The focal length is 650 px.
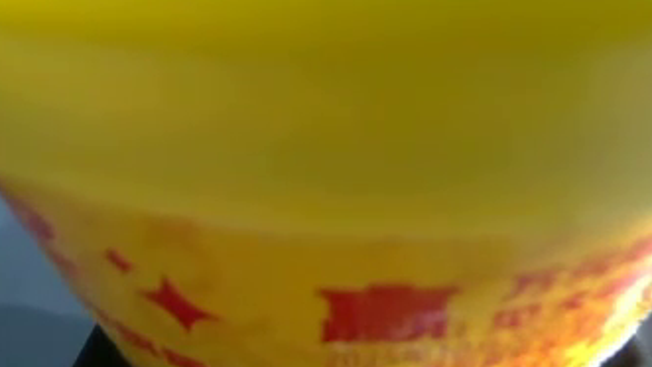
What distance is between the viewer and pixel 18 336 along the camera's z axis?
231mm

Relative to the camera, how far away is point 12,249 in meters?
0.25

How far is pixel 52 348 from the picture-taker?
9.09 inches

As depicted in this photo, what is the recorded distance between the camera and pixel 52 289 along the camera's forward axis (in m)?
0.24
